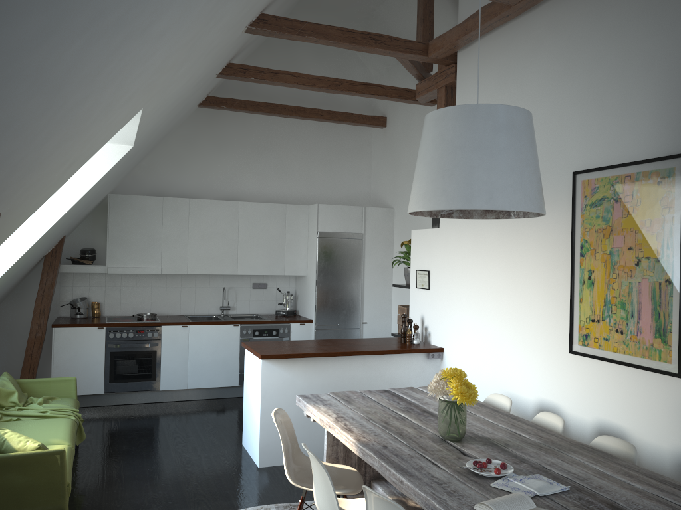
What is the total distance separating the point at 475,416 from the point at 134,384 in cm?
435

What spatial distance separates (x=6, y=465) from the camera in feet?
10.4

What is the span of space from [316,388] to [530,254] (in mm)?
2035

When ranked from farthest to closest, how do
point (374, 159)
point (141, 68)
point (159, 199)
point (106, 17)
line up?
point (374, 159) → point (159, 199) → point (141, 68) → point (106, 17)

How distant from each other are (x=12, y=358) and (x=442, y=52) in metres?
5.74

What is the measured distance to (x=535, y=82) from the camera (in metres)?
4.24

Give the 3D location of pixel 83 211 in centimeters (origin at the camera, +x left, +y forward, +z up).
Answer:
(259, 593, 44)

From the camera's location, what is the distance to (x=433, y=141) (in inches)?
114

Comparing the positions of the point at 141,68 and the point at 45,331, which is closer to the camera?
the point at 141,68

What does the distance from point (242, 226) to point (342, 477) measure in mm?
4307

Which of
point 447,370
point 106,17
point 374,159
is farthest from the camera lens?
point 374,159

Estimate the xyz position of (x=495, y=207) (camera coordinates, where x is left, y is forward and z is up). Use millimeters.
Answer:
(-712, 2704, 218)

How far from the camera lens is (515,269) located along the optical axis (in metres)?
4.40

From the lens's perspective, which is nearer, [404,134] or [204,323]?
[204,323]

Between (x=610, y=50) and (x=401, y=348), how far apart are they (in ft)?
9.38

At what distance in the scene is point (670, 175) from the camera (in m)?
3.16

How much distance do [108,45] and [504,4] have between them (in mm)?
3217

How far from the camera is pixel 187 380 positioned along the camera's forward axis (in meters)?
6.76

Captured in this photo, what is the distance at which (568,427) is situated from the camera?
12.6 feet

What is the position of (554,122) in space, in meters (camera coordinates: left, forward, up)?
(-1.47, 4.05, 0.91)

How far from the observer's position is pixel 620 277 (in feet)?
11.4

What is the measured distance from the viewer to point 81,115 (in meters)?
2.33

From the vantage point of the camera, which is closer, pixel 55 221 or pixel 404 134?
pixel 55 221
